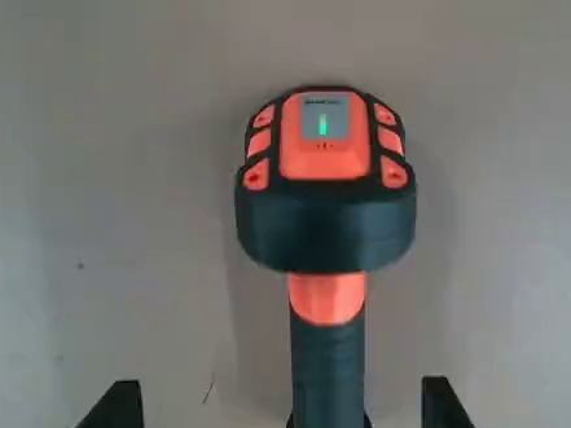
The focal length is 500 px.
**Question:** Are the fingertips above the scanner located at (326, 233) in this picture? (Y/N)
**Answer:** N

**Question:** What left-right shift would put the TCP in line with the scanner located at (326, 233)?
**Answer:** 13 mm to the right

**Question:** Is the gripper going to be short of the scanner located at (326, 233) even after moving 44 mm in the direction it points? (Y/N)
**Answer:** N

